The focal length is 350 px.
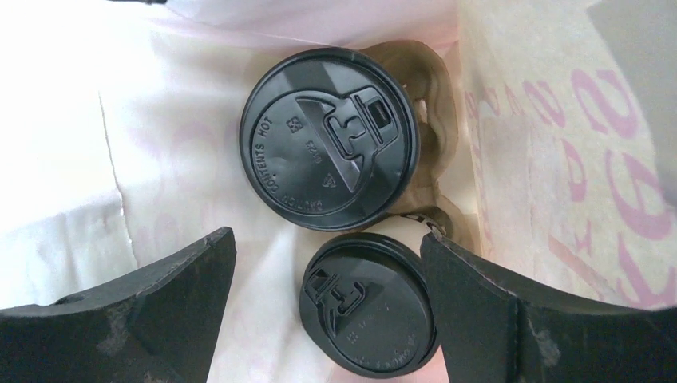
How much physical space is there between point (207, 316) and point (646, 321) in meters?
0.113

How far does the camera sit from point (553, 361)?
0.200ft

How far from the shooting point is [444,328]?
0.119m

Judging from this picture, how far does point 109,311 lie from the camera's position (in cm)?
6.7

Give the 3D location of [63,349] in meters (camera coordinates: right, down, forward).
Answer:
(-0.044, 0.025, 0.055)

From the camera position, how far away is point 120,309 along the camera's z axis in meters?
0.070

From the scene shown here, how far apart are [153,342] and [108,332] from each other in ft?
0.063

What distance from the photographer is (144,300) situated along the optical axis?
0.078m

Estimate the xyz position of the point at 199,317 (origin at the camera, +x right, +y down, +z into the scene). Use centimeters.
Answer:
(-4.3, 3.9, 11.0)

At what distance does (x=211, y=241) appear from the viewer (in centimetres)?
12.7

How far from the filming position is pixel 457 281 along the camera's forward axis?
0.107 metres

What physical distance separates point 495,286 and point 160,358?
8.5 cm

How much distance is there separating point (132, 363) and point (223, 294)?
0.061m

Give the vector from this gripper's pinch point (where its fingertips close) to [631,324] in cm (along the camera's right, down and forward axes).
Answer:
(4.2, -0.1, -10.4)

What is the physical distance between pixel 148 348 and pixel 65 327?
2.9 cm

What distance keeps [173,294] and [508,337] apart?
8.4 cm

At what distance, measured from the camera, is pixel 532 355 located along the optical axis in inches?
2.63

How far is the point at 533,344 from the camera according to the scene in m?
0.066

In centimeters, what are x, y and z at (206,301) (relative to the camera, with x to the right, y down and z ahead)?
(-4.3, 3.5, 11.5)
